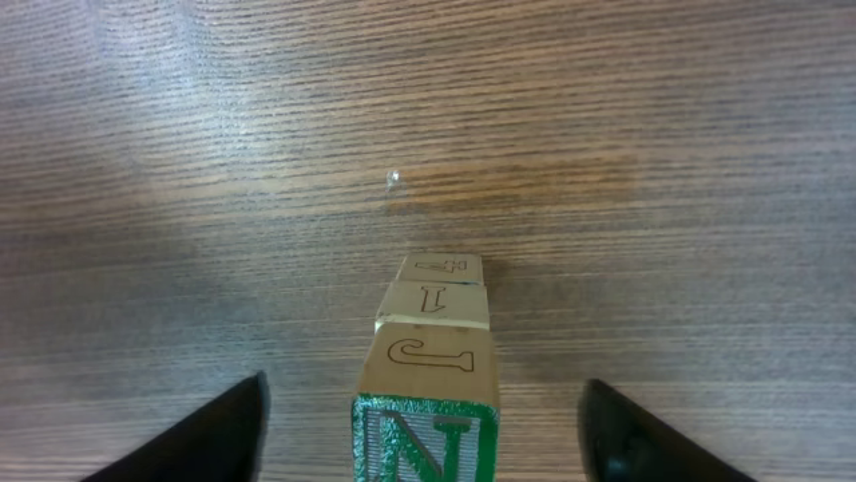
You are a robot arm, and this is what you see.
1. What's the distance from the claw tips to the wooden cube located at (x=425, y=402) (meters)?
0.011 m
